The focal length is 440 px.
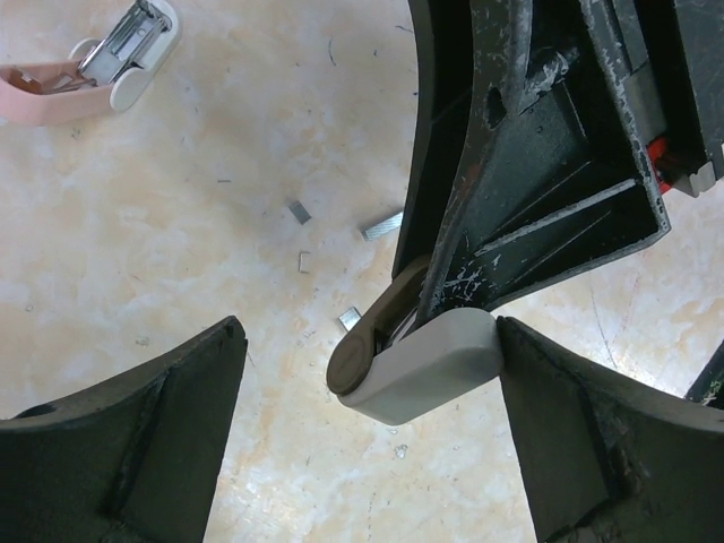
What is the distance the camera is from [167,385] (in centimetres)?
9.3

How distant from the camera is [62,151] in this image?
24.4cm

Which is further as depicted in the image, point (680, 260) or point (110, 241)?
point (680, 260)

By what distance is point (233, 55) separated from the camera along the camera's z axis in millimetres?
259

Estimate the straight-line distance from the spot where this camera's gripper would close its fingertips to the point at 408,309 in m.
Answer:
0.02

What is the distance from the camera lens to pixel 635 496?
2.74 inches

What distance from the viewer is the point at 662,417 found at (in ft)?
0.21

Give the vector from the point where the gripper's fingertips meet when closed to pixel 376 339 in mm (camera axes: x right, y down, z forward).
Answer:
(2, 5, 12)

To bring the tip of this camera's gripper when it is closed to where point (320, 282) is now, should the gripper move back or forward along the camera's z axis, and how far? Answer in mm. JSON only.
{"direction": "forward", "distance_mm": 127}

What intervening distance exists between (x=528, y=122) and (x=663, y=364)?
0.31 metres

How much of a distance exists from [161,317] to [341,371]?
147mm

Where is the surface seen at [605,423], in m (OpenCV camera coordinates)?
(0.042, 0.027, 0.078)

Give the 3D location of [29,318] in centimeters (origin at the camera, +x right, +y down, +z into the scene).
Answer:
(-18.9, 2.6, 24.5)

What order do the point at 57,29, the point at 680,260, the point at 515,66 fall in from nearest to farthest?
the point at 515,66, the point at 57,29, the point at 680,260

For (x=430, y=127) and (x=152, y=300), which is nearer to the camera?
(x=430, y=127)

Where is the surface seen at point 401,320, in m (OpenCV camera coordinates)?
(0.012, 0.018, 0.163)

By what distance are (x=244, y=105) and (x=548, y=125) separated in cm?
19.9

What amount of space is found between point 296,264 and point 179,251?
2.72 inches

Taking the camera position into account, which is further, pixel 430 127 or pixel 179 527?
pixel 430 127

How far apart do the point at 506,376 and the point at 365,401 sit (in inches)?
1.86

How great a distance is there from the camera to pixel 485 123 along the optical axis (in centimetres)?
10.6

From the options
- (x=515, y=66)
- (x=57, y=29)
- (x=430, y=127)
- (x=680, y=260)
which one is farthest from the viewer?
(x=680, y=260)

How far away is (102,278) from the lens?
9.89 inches

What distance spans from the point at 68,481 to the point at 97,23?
0.27 meters

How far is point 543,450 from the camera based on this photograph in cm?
10.6

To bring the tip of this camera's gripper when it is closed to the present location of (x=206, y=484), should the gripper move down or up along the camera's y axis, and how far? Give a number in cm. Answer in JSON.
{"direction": "down", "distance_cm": 3.6}

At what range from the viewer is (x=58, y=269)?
0.809 ft
